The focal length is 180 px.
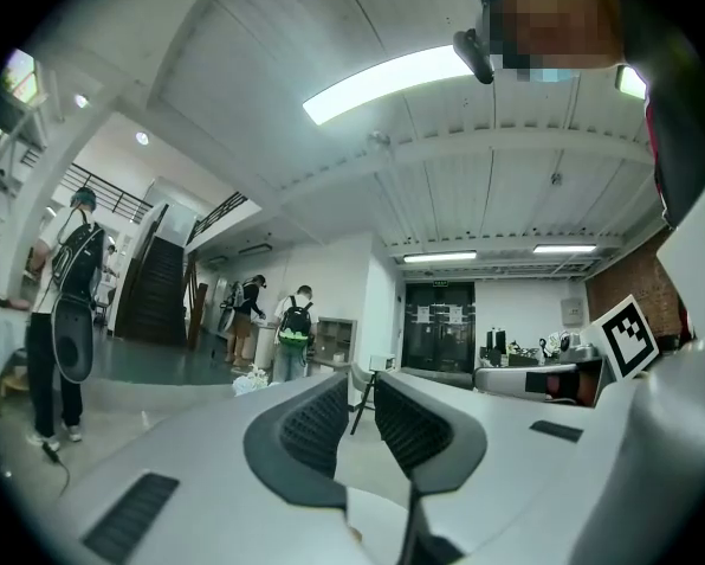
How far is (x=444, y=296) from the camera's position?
4.896 metres

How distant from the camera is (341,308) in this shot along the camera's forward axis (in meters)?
2.851

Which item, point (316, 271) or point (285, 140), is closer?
point (285, 140)

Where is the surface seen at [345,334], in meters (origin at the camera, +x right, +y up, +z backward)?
(-0.099, -0.771, -2.588)

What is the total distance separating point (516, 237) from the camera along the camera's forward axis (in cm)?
256.9

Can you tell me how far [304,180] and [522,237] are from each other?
383.2 centimetres

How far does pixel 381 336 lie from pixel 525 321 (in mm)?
4021

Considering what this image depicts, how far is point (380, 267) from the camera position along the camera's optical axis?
334.7 centimetres

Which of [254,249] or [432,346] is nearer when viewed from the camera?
[254,249]

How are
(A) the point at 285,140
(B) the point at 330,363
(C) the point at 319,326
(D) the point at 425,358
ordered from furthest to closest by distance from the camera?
(D) the point at 425,358, (C) the point at 319,326, (B) the point at 330,363, (A) the point at 285,140

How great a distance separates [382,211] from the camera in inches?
105.87

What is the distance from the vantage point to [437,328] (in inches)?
185.15

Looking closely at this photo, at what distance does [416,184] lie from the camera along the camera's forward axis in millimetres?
2057

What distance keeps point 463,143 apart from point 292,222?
2.516m

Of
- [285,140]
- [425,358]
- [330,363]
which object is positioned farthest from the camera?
[425,358]

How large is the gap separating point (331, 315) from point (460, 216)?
2625 millimetres

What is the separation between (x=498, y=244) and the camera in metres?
2.727

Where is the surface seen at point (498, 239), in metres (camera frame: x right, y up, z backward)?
(2.728, 0.815, -2.737)

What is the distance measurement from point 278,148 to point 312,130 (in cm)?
48.8

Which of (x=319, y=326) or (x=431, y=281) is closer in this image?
(x=319, y=326)

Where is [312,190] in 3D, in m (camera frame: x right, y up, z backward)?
(-0.513, 1.184, -2.139)

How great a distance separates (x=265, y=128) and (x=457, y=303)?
18.219 feet

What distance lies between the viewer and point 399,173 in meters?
1.933
